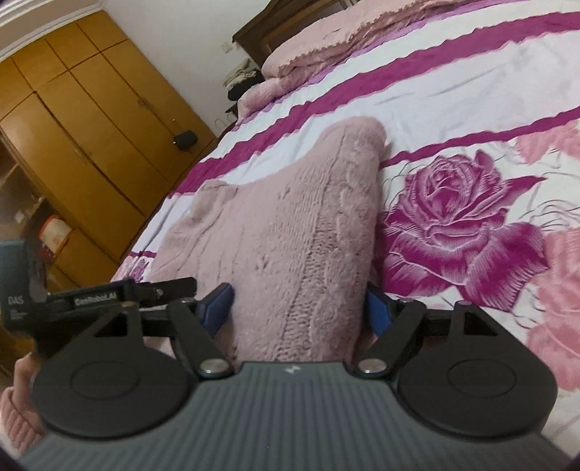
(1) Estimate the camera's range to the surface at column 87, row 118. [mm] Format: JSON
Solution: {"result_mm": 1598}
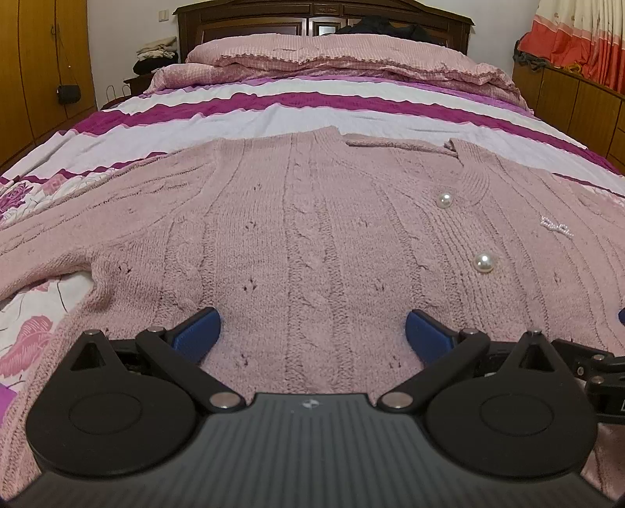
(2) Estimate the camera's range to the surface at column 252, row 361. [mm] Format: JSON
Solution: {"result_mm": 113}
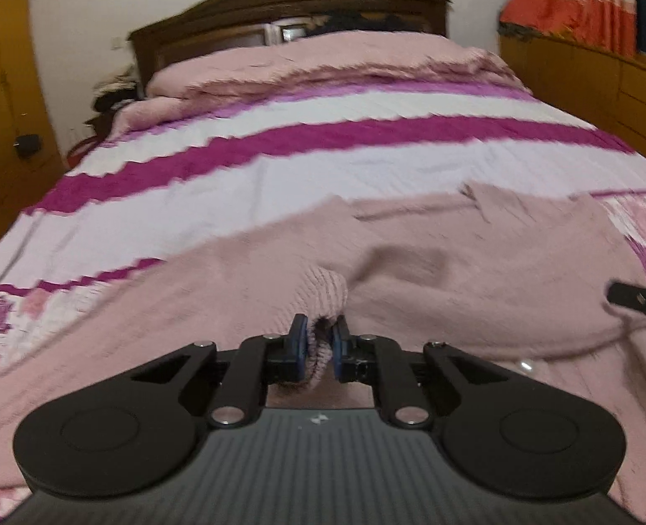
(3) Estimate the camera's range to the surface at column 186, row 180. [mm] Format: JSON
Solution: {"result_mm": 434}
